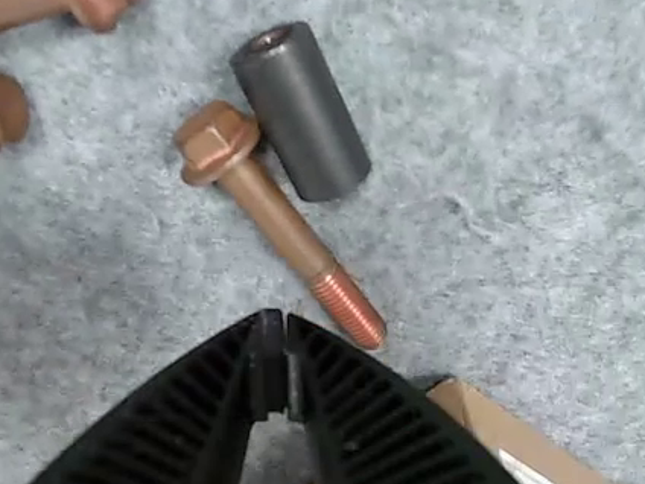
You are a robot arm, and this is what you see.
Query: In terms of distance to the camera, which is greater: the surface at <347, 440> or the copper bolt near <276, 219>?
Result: the copper bolt near <276, 219>
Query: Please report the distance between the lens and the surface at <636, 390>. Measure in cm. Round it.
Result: 21 cm
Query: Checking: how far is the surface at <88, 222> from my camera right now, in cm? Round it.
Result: 17 cm
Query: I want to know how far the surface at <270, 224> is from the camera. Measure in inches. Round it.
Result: 6 in
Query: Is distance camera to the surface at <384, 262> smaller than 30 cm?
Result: yes
